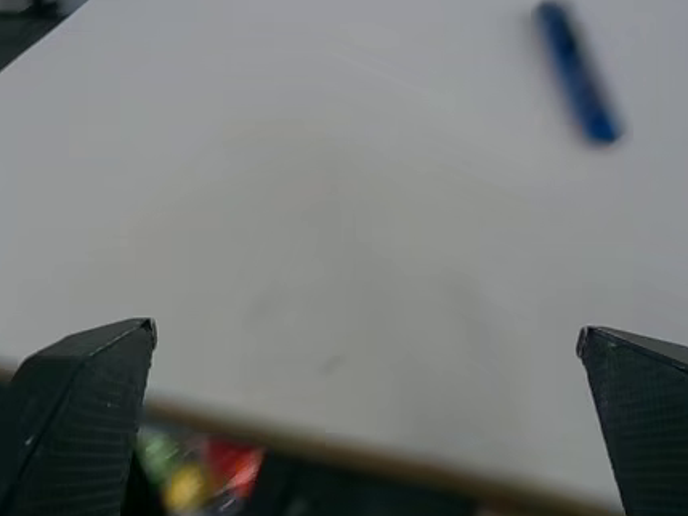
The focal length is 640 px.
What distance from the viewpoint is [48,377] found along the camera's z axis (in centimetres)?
7.0

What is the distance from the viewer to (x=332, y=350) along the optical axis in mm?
162

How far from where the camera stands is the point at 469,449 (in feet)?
0.441

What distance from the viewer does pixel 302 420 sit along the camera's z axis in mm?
148

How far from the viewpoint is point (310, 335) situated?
16.6cm

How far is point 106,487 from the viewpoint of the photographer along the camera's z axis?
0.075 meters

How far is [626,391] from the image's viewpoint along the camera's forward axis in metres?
0.089

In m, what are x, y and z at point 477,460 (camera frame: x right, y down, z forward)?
(0.029, 0.044, 0.133)

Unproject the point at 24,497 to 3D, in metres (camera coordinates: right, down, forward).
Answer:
(-0.030, 0.023, 0.057)

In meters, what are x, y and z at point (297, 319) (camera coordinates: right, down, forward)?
(-0.013, 0.017, 0.171)

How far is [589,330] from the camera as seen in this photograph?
10.4 centimetres

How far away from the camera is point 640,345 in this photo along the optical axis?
0.290 ft
